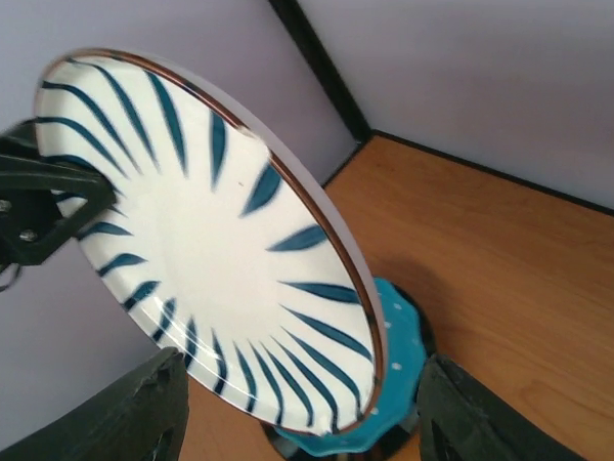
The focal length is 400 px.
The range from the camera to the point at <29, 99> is 48.7 centimeters.
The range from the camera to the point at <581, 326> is 37.9 centimeters.
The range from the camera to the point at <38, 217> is 22.8 centimeters.
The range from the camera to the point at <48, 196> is 23.1 centimeters.
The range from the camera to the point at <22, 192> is 21.8 centimeters.
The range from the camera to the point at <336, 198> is 66.5 centimeters.
